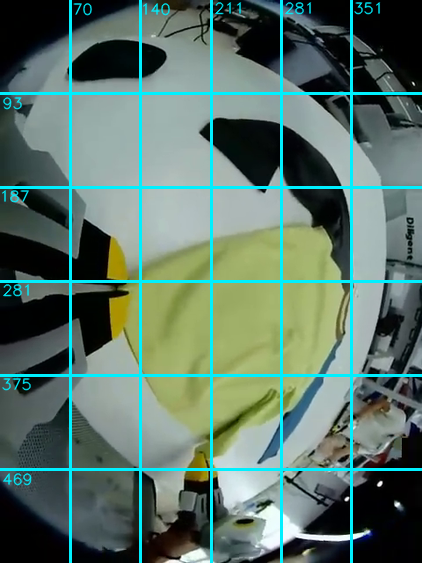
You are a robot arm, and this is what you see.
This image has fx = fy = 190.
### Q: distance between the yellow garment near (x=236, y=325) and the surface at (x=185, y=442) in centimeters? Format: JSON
{"estimate_cm": 18.9}

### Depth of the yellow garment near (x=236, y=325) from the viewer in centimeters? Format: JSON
{"estimate_cm": 18.4}

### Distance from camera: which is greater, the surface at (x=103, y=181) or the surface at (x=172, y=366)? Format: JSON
{"estimate": "surface at (x=172, y=366)"}

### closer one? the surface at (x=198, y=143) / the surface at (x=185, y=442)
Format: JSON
{"estimate": "surface at (x=198, y=143)"}

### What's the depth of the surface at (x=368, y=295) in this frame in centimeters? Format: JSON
{"estimate_cm": 47.3}

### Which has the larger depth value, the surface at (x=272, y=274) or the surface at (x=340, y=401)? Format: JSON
{"estimate": "surface at (x=340, y=401)"}

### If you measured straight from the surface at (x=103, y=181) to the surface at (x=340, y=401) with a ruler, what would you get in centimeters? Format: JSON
{"estimate_cm": 127.7}

